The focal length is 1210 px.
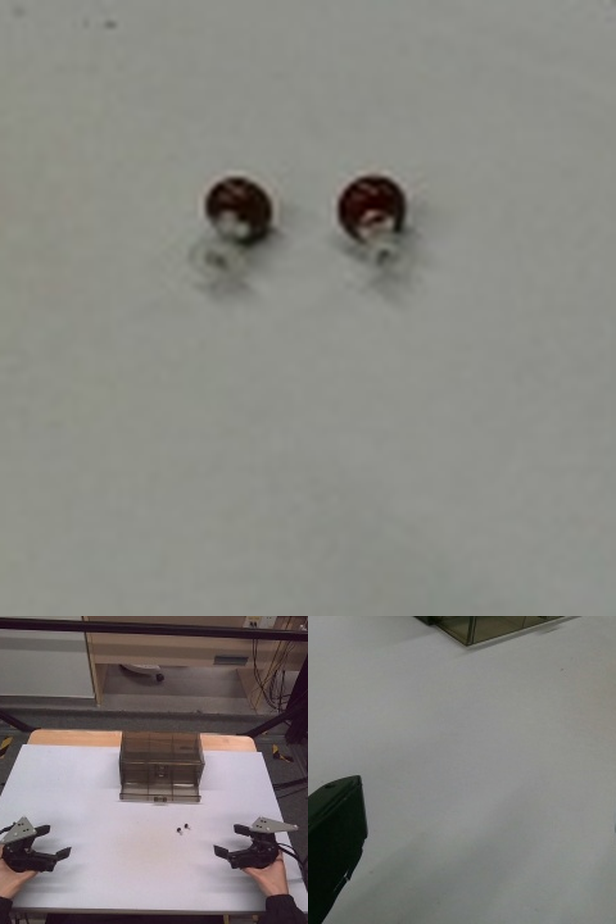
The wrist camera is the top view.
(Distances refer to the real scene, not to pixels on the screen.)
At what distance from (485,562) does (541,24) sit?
0.397 feet

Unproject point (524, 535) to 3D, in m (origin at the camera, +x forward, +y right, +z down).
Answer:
(0.154, 0.028, 0.029)

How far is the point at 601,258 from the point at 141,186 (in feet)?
0.29

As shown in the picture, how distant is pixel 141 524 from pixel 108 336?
0.134 ft

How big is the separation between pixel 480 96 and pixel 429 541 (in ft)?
0.32

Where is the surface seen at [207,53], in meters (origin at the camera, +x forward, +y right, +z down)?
(0.256, -0.020, -0.053)

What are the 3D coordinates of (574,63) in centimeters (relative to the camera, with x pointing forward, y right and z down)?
(22.3, 4.9, -4.5)

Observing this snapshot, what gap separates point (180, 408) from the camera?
0.18 meters

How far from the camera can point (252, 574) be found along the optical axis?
160 mm

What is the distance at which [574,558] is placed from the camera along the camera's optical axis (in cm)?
15.0

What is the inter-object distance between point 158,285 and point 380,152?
4.7 centimetres

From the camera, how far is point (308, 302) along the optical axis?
0.639 feet

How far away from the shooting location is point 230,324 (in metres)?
0.20

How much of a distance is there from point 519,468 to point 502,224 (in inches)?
1.97

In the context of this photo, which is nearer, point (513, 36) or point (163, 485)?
point (163, 485)

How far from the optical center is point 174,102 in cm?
24.6

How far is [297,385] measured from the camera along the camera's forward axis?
0.18 metres

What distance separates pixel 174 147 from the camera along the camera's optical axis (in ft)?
0.77

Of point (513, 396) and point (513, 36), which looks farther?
point (513, 36)

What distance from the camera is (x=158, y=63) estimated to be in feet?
0.85
